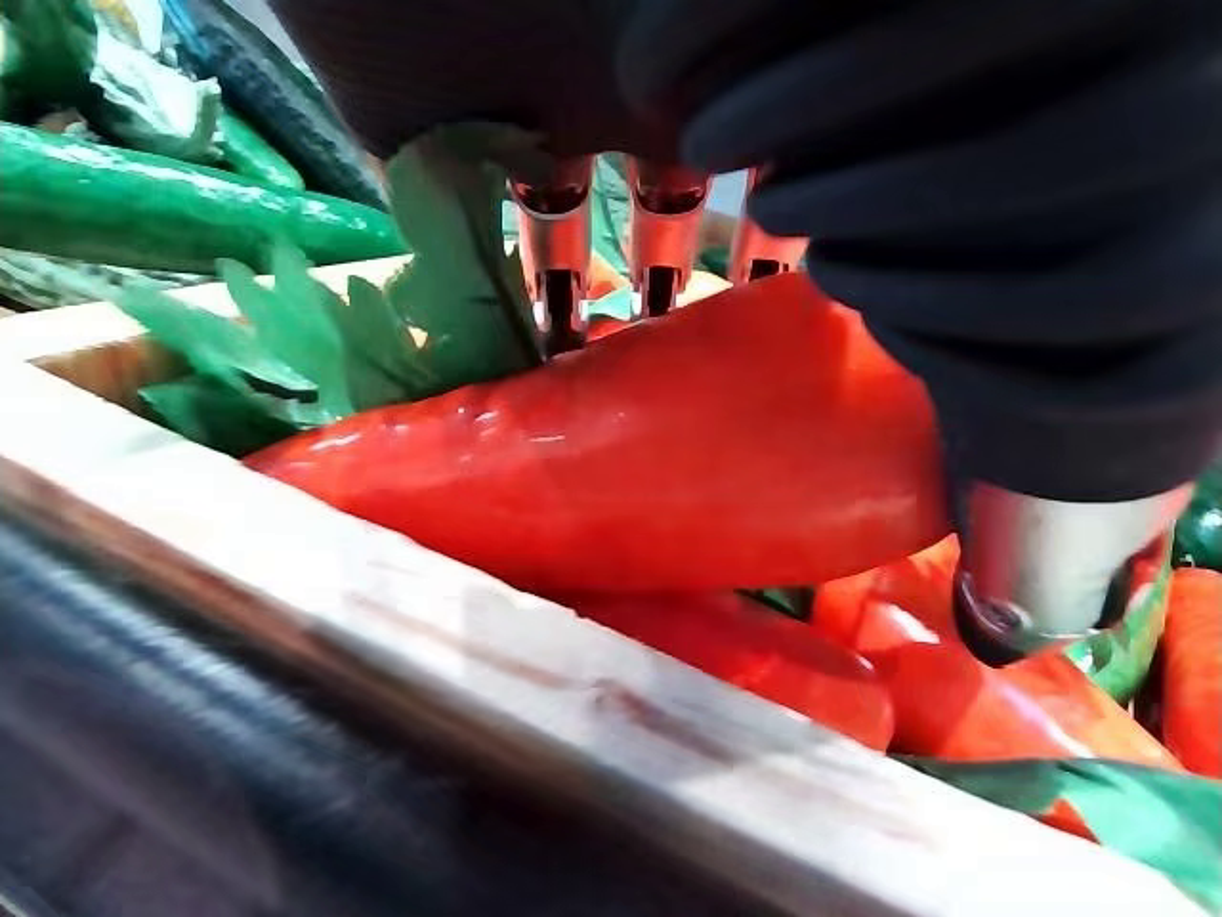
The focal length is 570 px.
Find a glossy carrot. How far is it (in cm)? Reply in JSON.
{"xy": [736, 440], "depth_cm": 10.7}
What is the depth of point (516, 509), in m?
0.114
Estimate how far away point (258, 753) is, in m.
0.110
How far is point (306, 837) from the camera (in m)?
0.106
